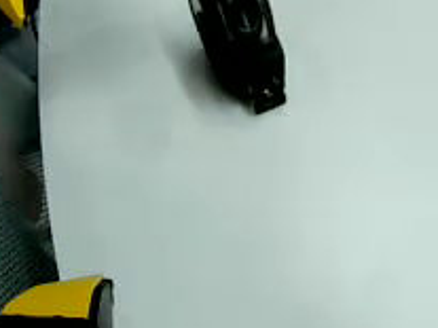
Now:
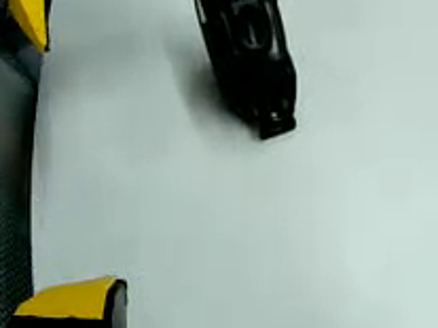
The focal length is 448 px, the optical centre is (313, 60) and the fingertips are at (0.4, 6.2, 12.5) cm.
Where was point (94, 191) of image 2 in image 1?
[94, 181]
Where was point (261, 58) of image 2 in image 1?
[253, 41]
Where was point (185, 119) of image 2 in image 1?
[182, 102]
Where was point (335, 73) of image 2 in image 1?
[320, 57]
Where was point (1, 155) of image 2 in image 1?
[10, 151]
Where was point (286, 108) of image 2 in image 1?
[278, 85]
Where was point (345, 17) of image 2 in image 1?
[327, 4]
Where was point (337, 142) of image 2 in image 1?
[325, 127]
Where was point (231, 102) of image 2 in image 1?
[225, 83]
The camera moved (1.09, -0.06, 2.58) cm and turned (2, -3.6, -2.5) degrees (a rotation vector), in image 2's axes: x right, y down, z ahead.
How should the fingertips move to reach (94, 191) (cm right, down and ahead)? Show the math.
Match in image 1: (94, 181)
Lens distortion: too large to triangulate
Depth ≈ 23.8 cm
Right of the camera ≈ -13.2 cm
Down from the camera ≈ 7.9 cm
Offset = (right, down, depth) - fingertips = (-13.2, 7.9, 23.8) - (0.4, 6.2, 12.5) = (-13.6, 1.7, 11.3) cm
Between the fingers? no
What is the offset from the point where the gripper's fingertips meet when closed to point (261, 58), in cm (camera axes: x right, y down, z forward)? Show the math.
Match in image 1: (253, 41)
Lens distortion: small
Corrected for the turn = (253, 41) rotated by (-2, 3.6, 2.5) degrees = (282, 55)
Parallax in x = 282 - 261 = 21 px
Pixels from centre = 282 - 313 = -31 px
Depth = (focal length × move right - pixels from centre × move ahead) / parallax = (448 × 1.09 - (-31) × 2.58) / 21 = (488.32 - (-79.98)) / 21 = 568.3 / 21 = 27.1 cm
Right of the camera = (x - centre x) × depth / focal length = (261 - 313) × 27.1 / 448 = -3.1 cm
Down from the camera = (y - centre y) × depth / focal length = (58 - 60) × 27.1 / 448 = -0.1 cm
Offset = (right, down, depth) - fingertips = (-3.1, -0.1, 27.1) - (0.4, 6.2, 12.5) = (-3.5, -6.3, 14.6) cm
Between the fingers? no
